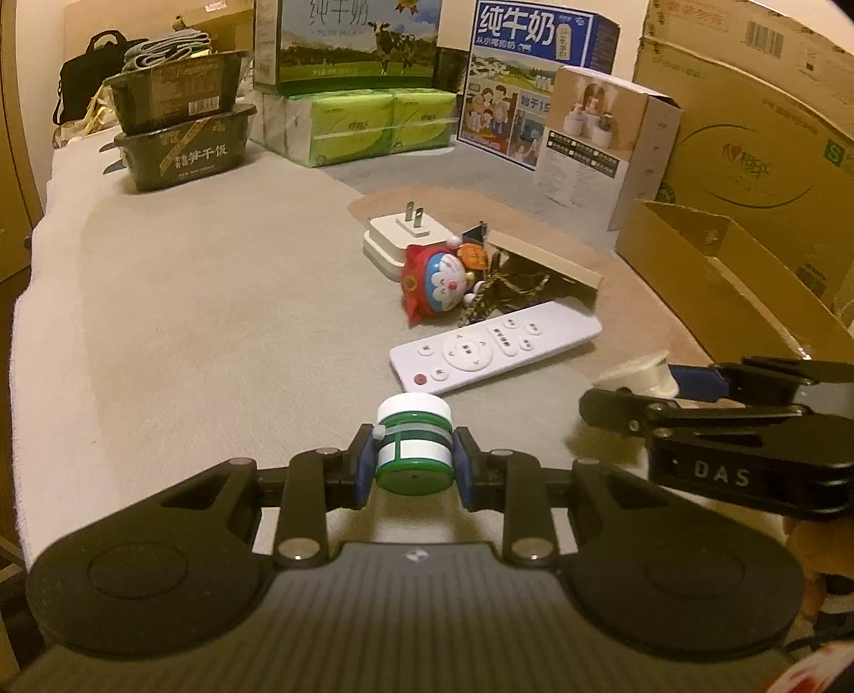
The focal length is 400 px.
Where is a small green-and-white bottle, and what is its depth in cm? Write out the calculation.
Pixel: (413, 429)
Opposite edges: (412, 392), (415, 494)
Span in the image = sqrt((415 - 412)**2 + (494 - 392)**2) = 102 px
Real span ~ 3.9 cm
Distance from the camera = focal length * real span / span in the image = 400 * 3.9 / 102 = 15.3 cm
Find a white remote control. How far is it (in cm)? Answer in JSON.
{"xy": [452, 359], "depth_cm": 23.0}
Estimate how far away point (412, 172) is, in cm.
49.1
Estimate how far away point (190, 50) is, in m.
0.747
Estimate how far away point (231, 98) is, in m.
0.427
